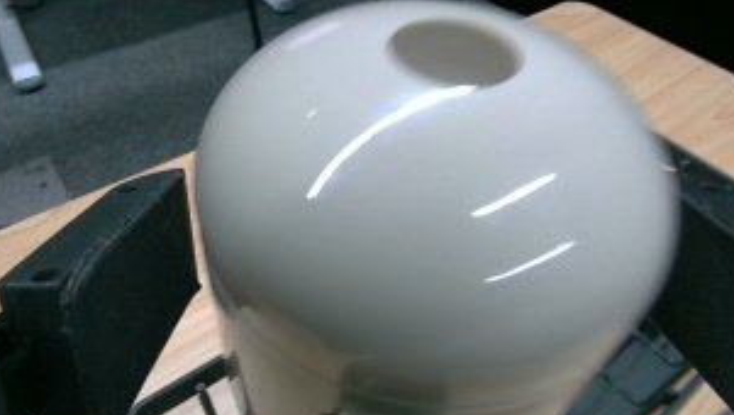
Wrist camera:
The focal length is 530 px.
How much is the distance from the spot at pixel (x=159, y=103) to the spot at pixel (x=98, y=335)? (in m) The distance separating the spot at pixel (x=159, y=103) and the spot at pixel (x=98, y=335) is roughly 1.45 m.
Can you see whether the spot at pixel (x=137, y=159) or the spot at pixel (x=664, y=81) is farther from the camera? Between the spot at pixel (x=137, y=159) and the spot at pixel (x=664, y=81), the one lying at greater depth is the spot at pixel (x=137, y=159).
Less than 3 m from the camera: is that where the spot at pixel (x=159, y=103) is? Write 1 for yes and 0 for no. 1
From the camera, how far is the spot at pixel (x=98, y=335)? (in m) Relative to the camera, the spot at pixel (x=98, y=335) sits at a depth of 0.07 m.
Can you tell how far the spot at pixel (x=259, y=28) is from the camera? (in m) The range from the camera to the spot at pixel (x=259, y=28) is 1.64 m.
